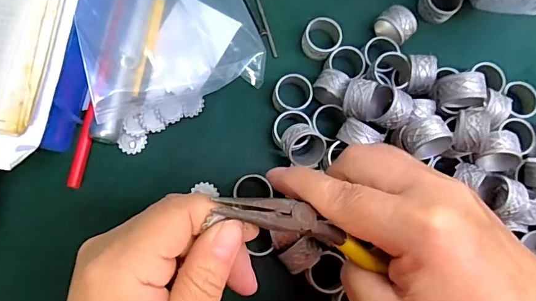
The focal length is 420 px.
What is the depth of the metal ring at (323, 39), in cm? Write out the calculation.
Edge pixels: (321, 16), (321, 61)
Physical size ~ 3.4 cm
Size in the image = 61 - 16 = 45 px
Depth = focal length * physical size / size in the image = 420 * 3.4 / 45 = 31.7 cm
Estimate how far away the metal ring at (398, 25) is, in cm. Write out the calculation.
Edge pixels: (378, 16), (415, 32)
Physical size ~ 3.1 cm
Size in the image = sqrt((415 - 378)**2 + (32 - 16)**2) = 40 px
Depth = focal length * physical size / size in the image = 420 * 3.1 / 40 = 32.5 cm
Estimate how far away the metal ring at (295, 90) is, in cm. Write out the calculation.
Edge pixels: (271, 94), (313, 94)
Physical size ~ 3.1 cm
Size in the image = 313 - 271 = 42 px
Depth = focal length * physical size / size in the image = 420 * 3.1 / 42 = 31.0 cm
